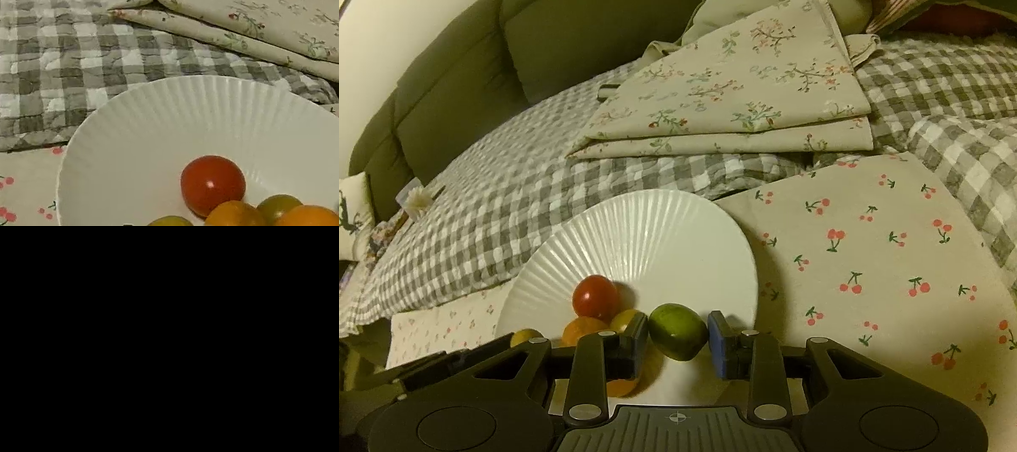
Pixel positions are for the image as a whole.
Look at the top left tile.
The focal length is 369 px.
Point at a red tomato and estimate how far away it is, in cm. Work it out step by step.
Position in the image: (212, 184)
Opposite edges: (182, 197), (239, 169)
Size in pixels = sqrt((239 - 182)^2 + (197 - 169)^2) = 64 px
Physical size: about 3.7 cm
Distance = focal length * physical size / size in pixels = 369 * 3.7 / 64 = 21.3 cm
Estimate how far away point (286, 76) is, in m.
0.30
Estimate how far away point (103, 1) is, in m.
0.32
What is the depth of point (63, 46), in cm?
25.9
